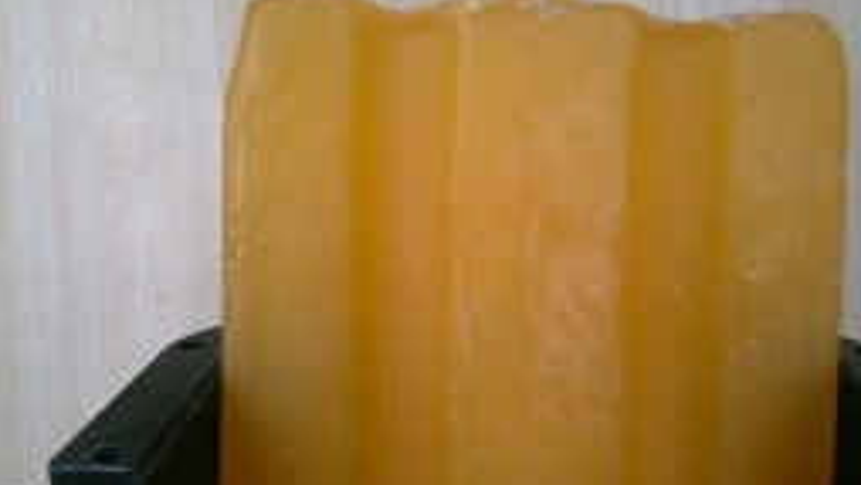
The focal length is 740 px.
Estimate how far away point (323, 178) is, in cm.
7.9
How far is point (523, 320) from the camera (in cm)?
8.0
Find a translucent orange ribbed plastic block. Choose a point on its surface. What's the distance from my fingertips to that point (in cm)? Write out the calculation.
Where the fingertips would meet: pixel (501, 354), depth ≈ 11.2 cm
Translucent orange ribbed plastic block: pixel (530, 364), depth ≈ 7.5 cm
Forward = object depth − fingertip depth = 7.5 − 11.2 = -3.7 cm
Right of the fingertips ≈ 0.0 cm
Down from the fingertips ≈ -0.1 cm
Straight-line distance = √(forward² + right² + down²) = √((-3.7)² + 0.0² + (-0.1)²) = 3.7 cm
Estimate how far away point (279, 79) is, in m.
0.070
